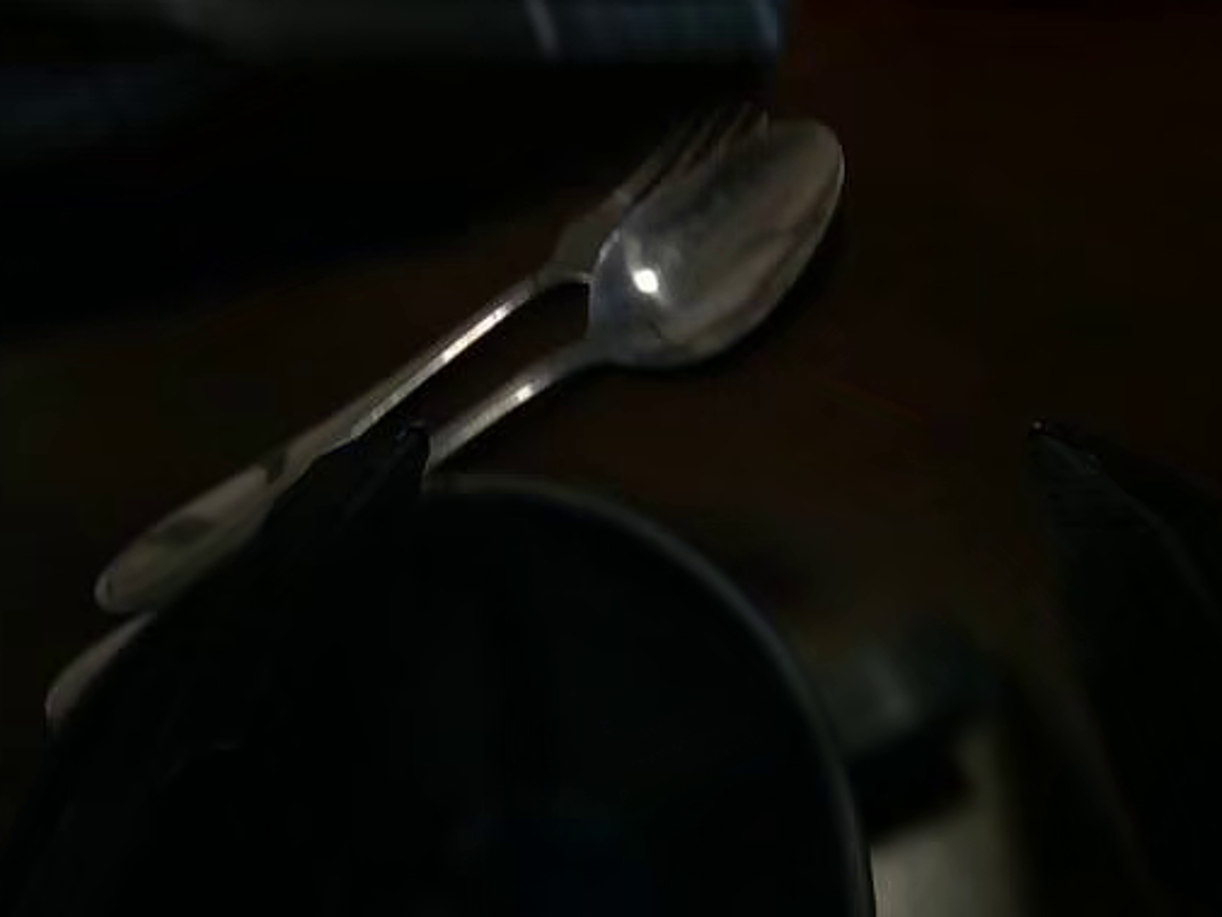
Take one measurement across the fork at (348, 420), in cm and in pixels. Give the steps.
Actual size ≈ 18.8 cm
Endpoints: (103, 606), (755, 113)
Size in pixels = √((755 - 103)² + (606 - 113)²) = 817 px
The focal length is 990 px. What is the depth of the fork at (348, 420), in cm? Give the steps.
Distance = focal length × actual size / size in pixels = 990 × 18.8 / 817 = 22.8 cm
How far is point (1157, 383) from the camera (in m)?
0.181
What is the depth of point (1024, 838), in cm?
14.5
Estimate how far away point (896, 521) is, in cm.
18.2
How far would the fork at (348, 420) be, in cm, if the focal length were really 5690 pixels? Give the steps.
Distance = focal length × actual size / size in pixels = 5690 × 18.8 / 817 = 130.9 cm
